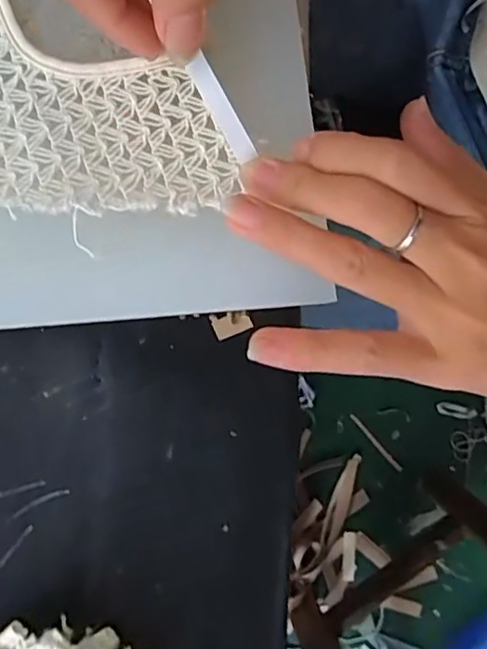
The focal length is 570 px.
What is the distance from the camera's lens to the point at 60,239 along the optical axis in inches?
8.23

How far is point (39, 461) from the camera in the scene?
9.75 inches

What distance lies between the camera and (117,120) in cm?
19.9

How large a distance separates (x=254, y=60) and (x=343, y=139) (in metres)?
0.107

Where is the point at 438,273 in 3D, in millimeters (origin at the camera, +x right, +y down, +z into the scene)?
(61, -20, 189)

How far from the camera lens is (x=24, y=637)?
22.2cm

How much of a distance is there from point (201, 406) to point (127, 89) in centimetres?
13.3

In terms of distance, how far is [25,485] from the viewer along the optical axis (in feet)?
0.816

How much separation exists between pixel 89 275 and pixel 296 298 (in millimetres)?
76

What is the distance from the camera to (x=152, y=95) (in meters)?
0.200

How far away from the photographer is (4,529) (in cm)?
24.8

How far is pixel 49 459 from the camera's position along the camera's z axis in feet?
0.814

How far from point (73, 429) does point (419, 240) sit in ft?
0.513

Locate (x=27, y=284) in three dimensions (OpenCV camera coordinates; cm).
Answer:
(-8.0, -1.7, 20.5)

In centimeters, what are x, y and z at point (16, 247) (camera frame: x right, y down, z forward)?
(-8.6, -3.1, 20.7)

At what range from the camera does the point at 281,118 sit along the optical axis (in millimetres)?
266

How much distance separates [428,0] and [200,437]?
33.6 centimetres
